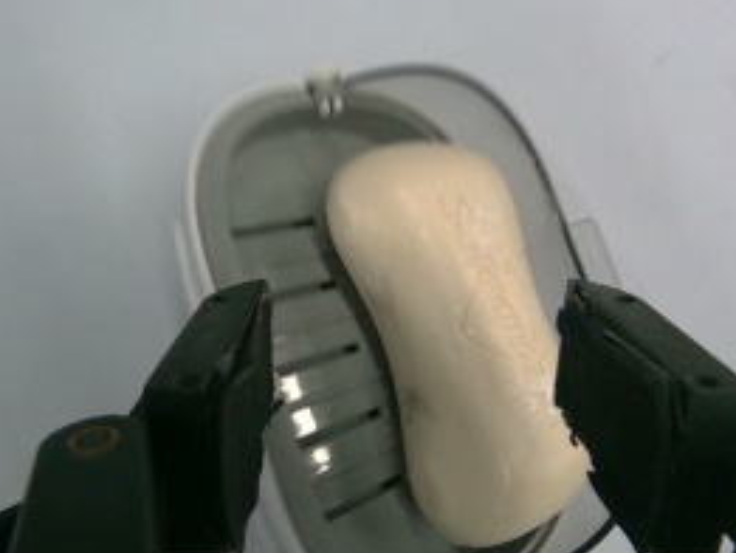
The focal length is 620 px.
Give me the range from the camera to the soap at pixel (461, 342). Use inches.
About 5.6 inches from the camera.
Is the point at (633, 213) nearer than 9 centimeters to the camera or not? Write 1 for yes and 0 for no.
0
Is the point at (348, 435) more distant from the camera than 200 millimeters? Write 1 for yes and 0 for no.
0
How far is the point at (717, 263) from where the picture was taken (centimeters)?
Around 21.0 centimeters.
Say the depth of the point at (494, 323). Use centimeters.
About 13.9 centimeters from the camera.
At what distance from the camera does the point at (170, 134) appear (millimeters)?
About 191 millimeters.
